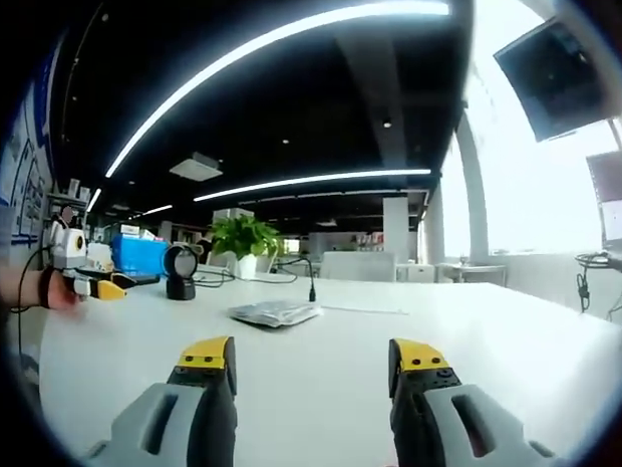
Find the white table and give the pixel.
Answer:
(490,363)

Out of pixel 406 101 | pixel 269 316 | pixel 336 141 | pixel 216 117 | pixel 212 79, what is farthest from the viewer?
pixel 336 141

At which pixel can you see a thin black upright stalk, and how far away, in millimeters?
(312,295), 545 millimeters

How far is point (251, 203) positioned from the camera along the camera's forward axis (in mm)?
5374

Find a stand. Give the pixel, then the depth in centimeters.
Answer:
(179, 271), 44.0 centimeters

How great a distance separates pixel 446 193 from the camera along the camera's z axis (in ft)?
10.717

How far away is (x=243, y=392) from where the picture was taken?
5.83 inches

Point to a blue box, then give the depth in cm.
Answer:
(139,256), 59.6 cm

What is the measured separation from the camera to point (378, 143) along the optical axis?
310.9cm

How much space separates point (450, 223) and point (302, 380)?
3714mm

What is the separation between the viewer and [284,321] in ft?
1.118

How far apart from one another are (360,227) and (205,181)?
402.6cm

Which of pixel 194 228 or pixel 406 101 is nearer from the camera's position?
pixel 406 101

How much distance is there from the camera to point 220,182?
4737mm

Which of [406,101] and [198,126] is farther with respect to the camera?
[198,126]

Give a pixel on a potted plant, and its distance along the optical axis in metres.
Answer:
(246, 238), 0.940 metres

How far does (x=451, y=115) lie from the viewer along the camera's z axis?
2.128 m

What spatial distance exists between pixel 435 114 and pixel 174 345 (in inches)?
128.84

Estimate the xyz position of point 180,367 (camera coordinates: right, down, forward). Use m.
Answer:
(-0.056, 0.055, 0.064)

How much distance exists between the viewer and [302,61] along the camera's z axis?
1713 millimetres

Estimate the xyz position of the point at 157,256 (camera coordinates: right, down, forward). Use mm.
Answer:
(-604, 85, 670)

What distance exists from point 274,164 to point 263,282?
3.547m
